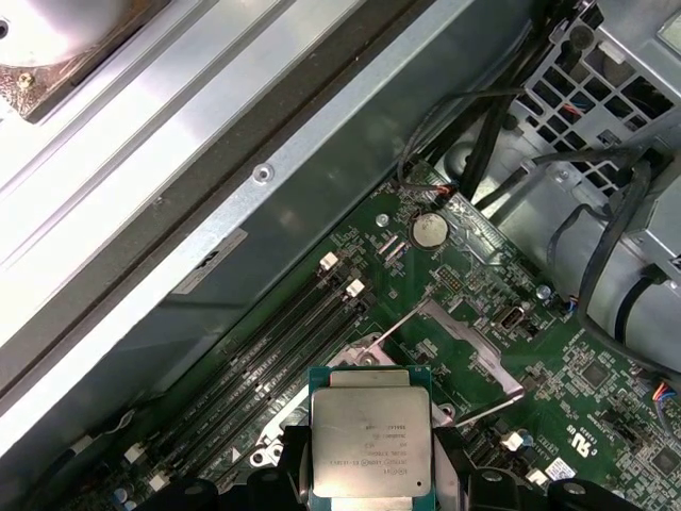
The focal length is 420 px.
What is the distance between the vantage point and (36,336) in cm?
9.7

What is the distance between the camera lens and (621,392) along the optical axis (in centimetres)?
23.3

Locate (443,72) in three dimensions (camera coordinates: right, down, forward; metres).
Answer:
(0.043, -0.077, 0.171)

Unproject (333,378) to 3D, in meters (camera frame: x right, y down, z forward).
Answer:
(-0.002, 0.044, 0.159)

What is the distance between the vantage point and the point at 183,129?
0.905 feet

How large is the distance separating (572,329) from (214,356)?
0.675ft

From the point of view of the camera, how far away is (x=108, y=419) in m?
0.211

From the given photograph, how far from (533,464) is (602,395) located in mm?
55

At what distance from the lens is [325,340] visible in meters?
0.241

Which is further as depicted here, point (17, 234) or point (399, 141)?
point (17, 234)

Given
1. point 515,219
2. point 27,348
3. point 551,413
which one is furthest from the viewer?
point 515,219

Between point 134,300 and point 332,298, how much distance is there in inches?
5.95

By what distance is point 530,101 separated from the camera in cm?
24.0

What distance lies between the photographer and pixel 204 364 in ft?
0.798

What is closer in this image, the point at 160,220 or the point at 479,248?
the point at 160,220

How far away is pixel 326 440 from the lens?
0.487 ft

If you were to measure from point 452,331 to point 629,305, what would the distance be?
0.339 feet

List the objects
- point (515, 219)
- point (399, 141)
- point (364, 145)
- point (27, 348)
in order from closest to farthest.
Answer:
1. point (27, 348)
2. point (364, 145)
3. point (399, 141)
4. point (515, 219)

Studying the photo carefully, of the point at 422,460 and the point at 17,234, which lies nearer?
the point at 422,460

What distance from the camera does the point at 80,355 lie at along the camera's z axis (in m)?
0.097

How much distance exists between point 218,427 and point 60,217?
0.170 m

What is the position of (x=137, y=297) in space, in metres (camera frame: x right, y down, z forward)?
(-0.047, 0.008, 0.098)

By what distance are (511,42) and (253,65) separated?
0.523 feet
